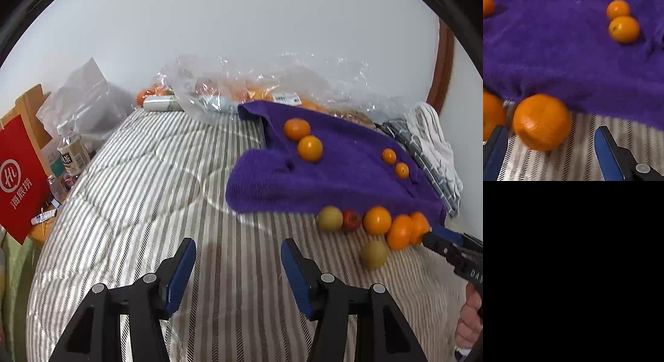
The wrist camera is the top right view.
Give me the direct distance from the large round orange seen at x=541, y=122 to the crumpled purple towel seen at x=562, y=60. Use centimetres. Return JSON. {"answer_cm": 9.6}
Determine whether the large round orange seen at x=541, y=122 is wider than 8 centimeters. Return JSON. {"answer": false}
